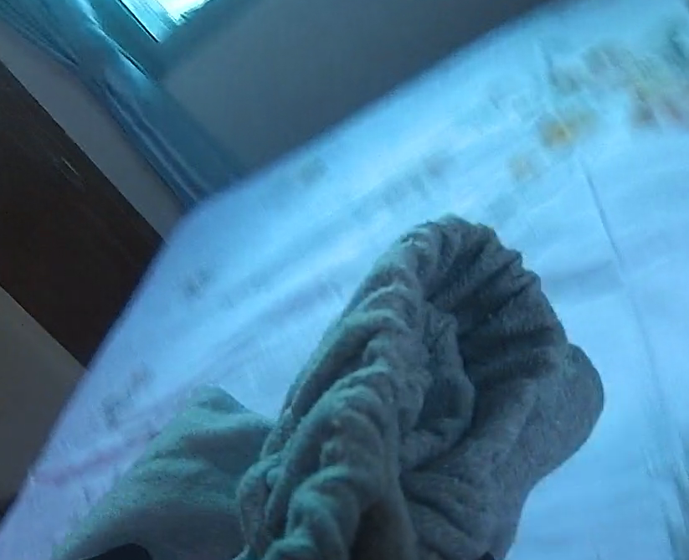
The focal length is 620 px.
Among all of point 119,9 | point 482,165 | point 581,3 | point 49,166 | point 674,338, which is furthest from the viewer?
point 49,166

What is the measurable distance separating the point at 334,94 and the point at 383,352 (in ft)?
5.556

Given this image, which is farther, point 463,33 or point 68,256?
point 68,256

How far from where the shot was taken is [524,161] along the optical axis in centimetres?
60.7

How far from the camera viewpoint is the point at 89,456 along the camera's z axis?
2.579 ft

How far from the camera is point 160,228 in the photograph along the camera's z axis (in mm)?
2140

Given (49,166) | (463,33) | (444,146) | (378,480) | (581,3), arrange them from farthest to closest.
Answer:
(49,166) > (463,33) > (581,3) > (444,146) > (378,480)

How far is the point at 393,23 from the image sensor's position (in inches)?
62.04

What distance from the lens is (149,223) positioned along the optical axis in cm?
212.7

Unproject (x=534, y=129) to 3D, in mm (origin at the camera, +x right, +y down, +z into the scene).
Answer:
(205, -173, 657)

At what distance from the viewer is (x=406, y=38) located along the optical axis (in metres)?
1.588

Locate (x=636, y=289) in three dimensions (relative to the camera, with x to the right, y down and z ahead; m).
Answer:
(0.183, 0.000, 0.364)

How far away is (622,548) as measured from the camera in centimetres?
23.9

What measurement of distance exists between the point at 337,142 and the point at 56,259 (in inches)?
60.37

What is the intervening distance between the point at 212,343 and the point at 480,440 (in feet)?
2.297

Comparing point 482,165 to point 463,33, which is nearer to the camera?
point 482,165

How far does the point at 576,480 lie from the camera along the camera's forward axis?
28.7cm

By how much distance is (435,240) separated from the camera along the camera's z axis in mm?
131

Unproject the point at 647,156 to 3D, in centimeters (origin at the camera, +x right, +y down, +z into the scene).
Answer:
(24.6, -11.2, 46.9)

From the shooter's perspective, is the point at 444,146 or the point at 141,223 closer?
the point at 444,146

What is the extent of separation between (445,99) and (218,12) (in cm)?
99.8

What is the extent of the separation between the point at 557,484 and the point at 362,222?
50.8cm

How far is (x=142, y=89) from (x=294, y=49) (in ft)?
1.523
